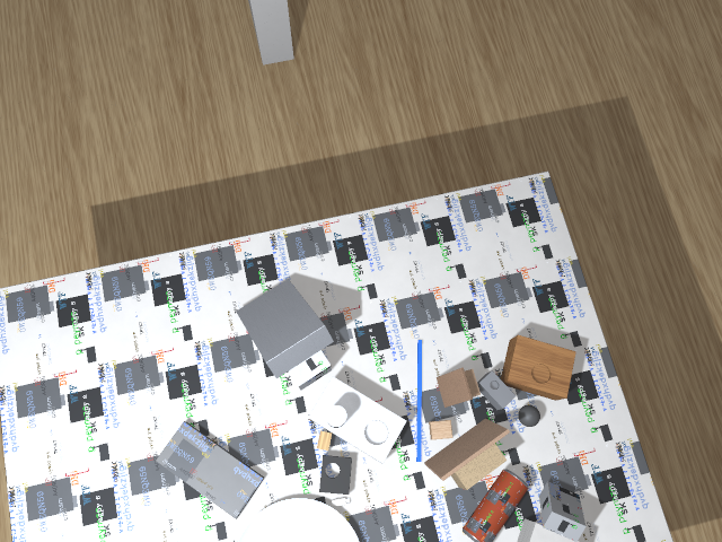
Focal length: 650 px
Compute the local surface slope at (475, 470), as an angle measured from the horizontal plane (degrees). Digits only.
0
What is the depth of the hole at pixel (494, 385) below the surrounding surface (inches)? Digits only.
0.3
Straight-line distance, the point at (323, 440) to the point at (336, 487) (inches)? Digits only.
3.3
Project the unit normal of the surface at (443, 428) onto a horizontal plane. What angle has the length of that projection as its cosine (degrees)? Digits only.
90
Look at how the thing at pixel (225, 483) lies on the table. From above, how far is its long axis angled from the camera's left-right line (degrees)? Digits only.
34
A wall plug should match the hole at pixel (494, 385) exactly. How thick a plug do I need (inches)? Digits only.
0.7
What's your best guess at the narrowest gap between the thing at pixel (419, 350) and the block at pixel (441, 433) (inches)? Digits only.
0.5
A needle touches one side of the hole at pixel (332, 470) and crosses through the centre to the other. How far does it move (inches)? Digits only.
1.0
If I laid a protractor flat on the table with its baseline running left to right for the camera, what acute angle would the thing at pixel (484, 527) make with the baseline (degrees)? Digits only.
52
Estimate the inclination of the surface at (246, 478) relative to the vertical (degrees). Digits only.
90
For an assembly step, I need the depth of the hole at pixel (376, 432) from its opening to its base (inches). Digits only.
0.4
